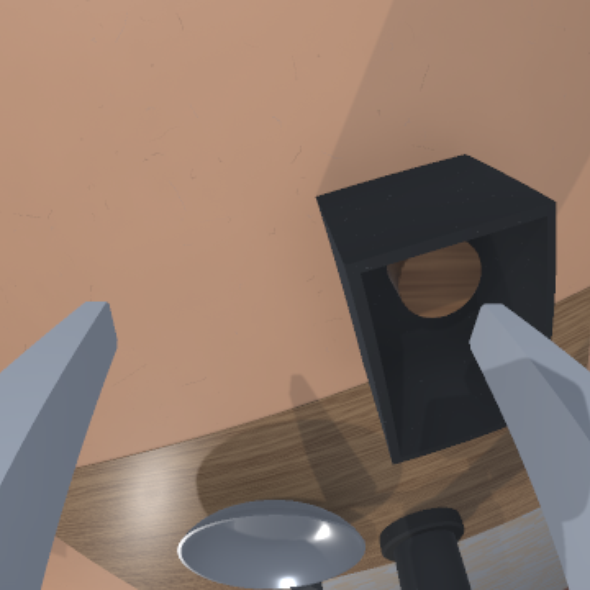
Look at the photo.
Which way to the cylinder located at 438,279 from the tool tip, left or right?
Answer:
Right, I think.
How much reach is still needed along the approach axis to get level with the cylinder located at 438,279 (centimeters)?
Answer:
8.2cm forward.
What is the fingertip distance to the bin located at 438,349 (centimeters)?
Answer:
16.2cm, roughly.
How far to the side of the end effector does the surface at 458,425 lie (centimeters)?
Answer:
8.7cm right to line up with the surface at 458,425.
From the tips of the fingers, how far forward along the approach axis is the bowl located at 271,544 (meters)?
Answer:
Estimated 0.093m.
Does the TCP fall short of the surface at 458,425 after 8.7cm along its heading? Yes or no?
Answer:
no
